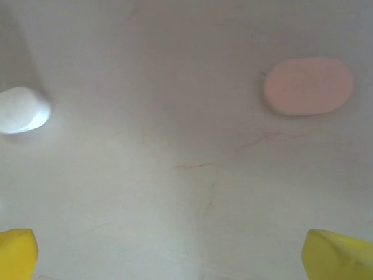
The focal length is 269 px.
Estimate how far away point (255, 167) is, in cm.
22.7
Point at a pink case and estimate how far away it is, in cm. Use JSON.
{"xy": [309, 86], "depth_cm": 19.3}
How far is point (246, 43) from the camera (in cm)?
22.7
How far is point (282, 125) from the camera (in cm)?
22.1
